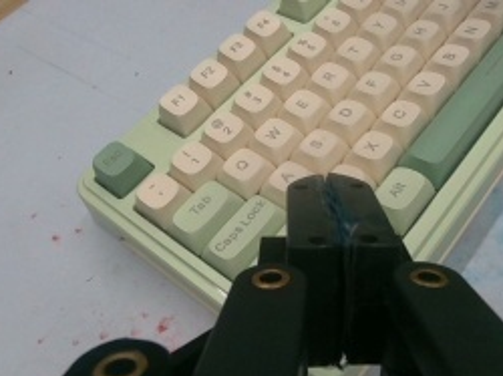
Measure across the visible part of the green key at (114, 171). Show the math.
Physical size: about 1.8 cm
Edges: (102, 184), (133, 152)
Size in pixels = sqrt((133 - 102)^2 + (184 - 152)^2) = 45 px
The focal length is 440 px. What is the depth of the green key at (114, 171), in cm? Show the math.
Depth = focal length * physical size / size in pixels = 440 * 1.8 / 45 = 17.6 cm
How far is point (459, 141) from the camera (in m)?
0.161
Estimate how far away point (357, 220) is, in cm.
9.6
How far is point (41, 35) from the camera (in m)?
0.322
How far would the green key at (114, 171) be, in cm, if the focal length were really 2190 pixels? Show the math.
Depth = focal length * physical size / size in pixels = 2190 * 1.8 / 45 = 87.6 cm
